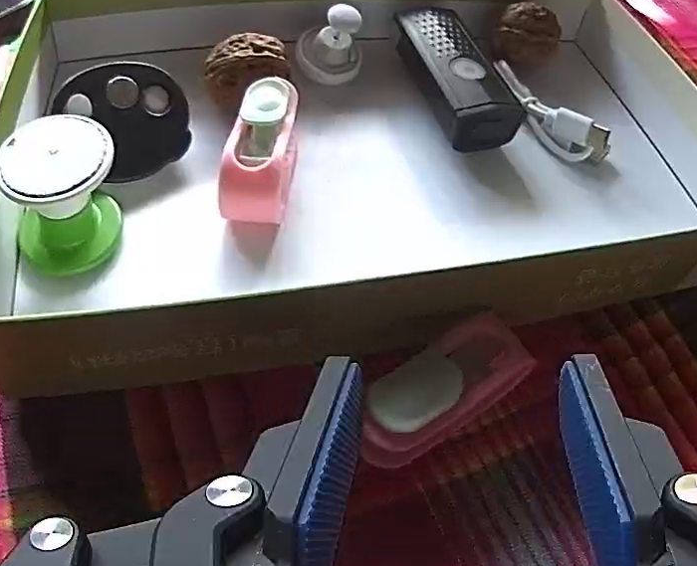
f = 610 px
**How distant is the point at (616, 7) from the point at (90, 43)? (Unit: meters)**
0.220

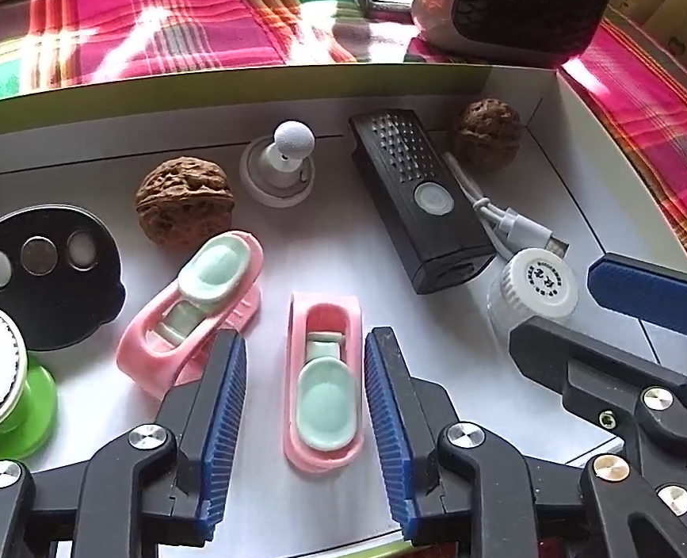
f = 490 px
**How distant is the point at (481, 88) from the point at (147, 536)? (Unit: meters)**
0.188

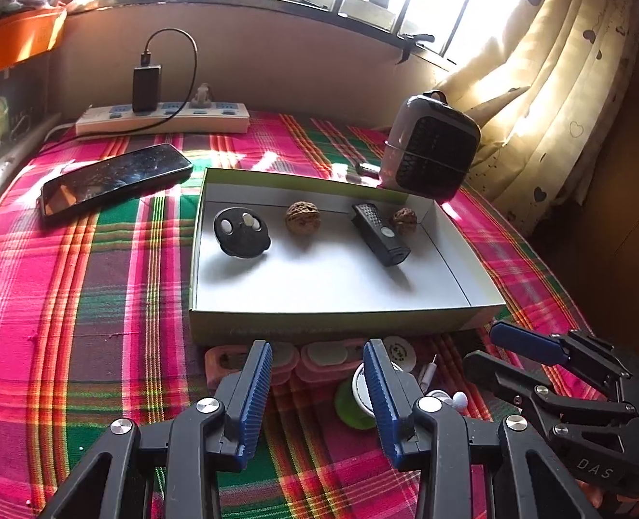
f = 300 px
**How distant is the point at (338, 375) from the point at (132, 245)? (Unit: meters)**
0.176

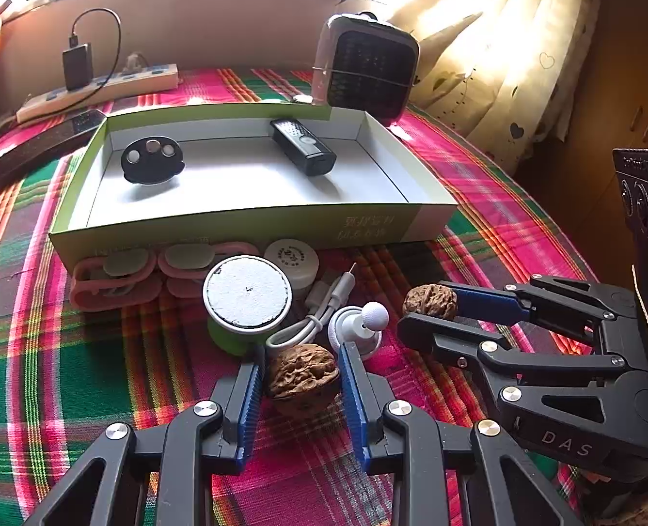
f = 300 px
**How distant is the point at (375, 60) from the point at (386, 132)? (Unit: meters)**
0.108

